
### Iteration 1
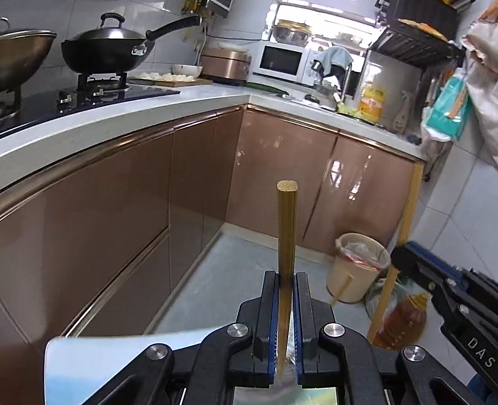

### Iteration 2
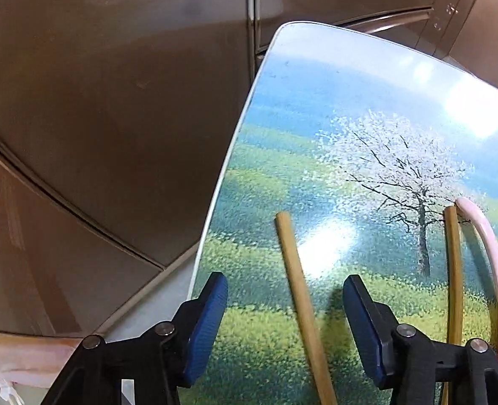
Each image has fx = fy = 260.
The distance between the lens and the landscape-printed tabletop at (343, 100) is 17.8 centimeters.
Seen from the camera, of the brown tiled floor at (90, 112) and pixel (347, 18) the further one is pixel (347, 18).
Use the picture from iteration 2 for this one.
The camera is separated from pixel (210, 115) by 29.3 centimeters.
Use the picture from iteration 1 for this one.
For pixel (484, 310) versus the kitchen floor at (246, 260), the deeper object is the kitchen floor at (246, 260).
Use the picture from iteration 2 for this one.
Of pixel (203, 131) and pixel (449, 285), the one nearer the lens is pixel (449, 285).
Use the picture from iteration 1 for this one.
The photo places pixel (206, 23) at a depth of 144.2 centimeters.
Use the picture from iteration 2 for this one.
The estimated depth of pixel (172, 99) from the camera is 23.9 centimeters.
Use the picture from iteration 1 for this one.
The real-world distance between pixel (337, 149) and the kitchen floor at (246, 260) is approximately 72.6 centimeters.
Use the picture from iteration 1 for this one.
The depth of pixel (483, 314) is 8.9 centimeters.
